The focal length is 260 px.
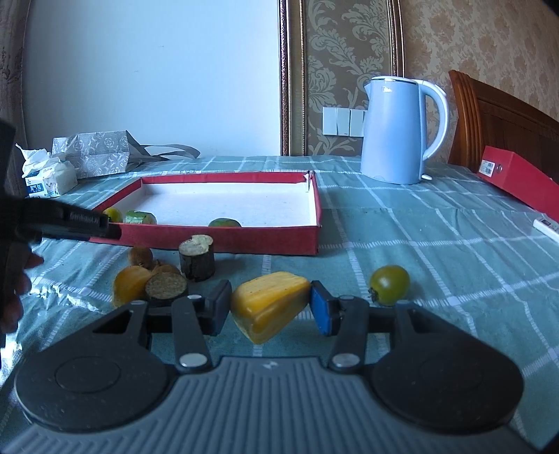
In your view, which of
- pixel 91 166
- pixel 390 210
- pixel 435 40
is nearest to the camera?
pixel 390 210

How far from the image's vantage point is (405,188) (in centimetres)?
47.6

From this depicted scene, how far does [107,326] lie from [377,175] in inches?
21.79

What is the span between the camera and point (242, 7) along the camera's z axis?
2.072 ft

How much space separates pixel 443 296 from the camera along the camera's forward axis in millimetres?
199

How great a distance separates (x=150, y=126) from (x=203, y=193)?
578 millimetres

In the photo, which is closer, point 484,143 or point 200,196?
point 200,196

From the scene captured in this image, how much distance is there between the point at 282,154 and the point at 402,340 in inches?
30.20

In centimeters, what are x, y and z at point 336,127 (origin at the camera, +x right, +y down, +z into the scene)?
(20.9, -29.3, 75.6)

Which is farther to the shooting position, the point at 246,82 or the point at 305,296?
the point at 246,82

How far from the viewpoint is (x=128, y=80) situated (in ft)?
2.47

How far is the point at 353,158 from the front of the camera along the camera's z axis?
689mm

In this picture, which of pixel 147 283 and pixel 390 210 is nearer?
pixel 147 283

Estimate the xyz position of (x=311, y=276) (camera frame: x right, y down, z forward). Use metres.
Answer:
(0.040, 0.052, 0.243)

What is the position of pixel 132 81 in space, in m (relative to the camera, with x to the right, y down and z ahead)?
(-0.499, -0.511, 0.756)

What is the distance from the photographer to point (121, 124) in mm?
819

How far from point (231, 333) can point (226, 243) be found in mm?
108

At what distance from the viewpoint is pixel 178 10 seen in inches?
25.26

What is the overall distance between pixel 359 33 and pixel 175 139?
0.71 m

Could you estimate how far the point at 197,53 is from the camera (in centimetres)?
70.8

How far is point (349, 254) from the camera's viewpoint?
27.1 cm

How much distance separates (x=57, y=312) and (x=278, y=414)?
249 millimetres

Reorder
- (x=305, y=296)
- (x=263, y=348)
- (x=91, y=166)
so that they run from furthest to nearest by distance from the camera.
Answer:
(x=91, y=166) > (x=263, y=348) > (x=305, y=296)
